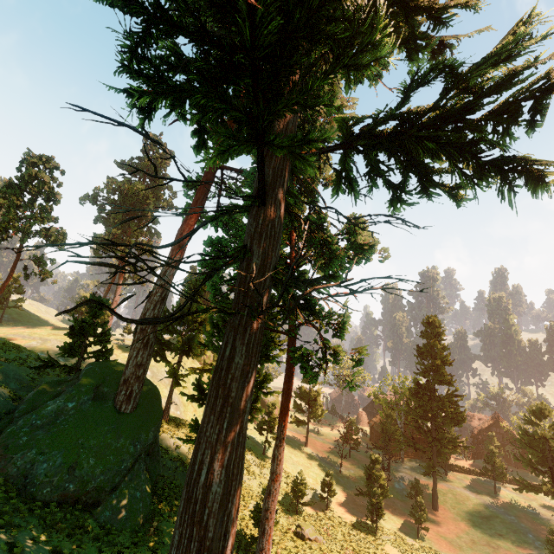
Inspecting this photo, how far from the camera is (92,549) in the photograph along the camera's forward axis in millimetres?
12500

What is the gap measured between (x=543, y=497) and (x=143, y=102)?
217 ft

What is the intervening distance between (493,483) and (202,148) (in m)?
61.6

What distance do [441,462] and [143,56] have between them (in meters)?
63.0

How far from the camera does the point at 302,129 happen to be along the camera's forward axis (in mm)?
14906

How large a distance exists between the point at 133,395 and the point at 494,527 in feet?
144

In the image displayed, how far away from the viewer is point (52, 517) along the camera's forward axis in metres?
12.9

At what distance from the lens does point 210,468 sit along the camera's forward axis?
25.1ft

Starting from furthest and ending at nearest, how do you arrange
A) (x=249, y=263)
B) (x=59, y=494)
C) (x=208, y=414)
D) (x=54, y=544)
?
(x=59, y=494)
(x=54, y=544)
(x=249, y=263)
(x=208, y=414)

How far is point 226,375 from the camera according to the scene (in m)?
8.55

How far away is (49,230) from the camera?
35.7 metres

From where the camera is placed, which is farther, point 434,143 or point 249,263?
point 434,143

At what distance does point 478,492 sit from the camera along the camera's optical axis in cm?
3984

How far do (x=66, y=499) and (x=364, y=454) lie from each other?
48409 millimetres

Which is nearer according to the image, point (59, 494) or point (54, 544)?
point (54, 544)

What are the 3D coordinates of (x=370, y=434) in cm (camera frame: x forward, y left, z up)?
(5747, -1949, -3278)

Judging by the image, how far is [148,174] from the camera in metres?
7.88

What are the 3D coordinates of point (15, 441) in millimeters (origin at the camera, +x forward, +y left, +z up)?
(14367, 13581, -8508)

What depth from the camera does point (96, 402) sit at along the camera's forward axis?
60.5 ft

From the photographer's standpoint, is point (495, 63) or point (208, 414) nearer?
point (208, 414)

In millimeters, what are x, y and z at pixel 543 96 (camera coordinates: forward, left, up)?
(10859, -10435, 7076)

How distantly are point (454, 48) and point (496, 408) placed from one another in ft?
304

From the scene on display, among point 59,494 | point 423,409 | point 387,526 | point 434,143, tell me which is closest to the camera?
point 434,143
